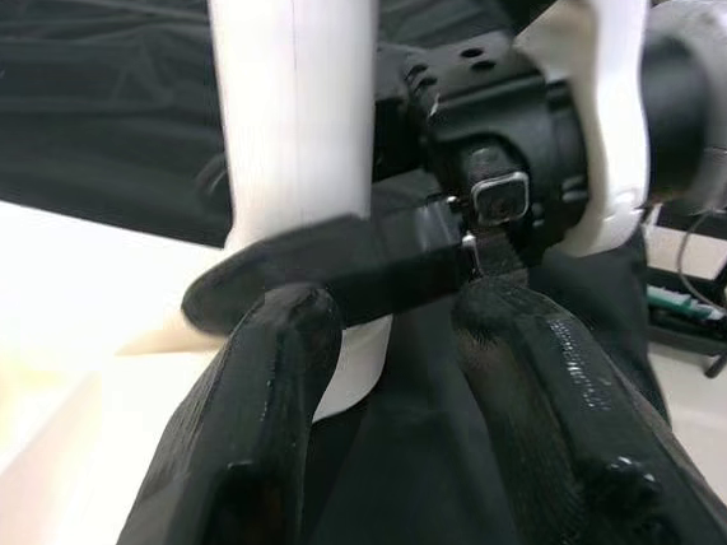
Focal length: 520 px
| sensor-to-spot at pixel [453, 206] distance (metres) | 0.114 |
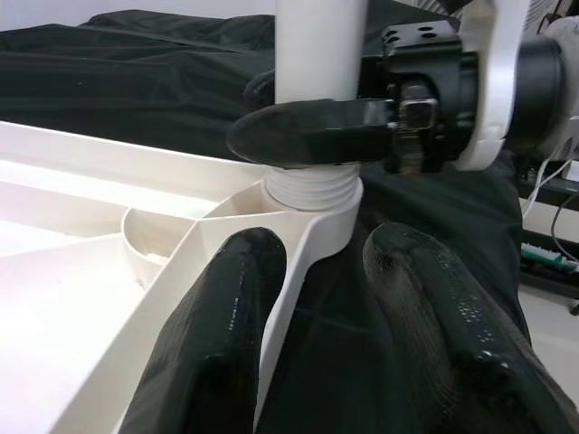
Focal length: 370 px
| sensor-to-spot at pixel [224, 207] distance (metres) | 0.182 |
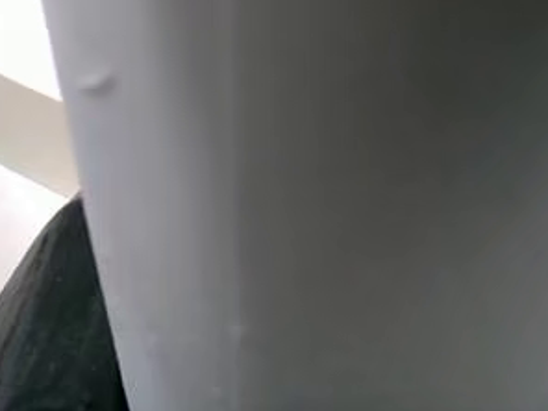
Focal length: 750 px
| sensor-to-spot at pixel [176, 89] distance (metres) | 0.049 |
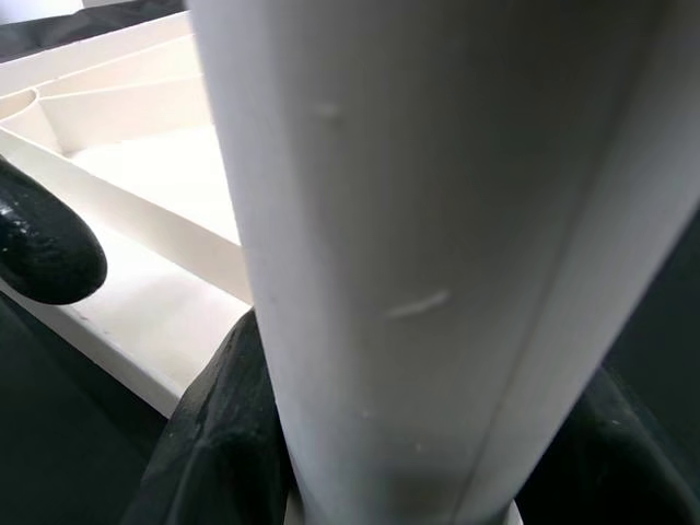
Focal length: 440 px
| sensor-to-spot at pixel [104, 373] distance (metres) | 0.157 |
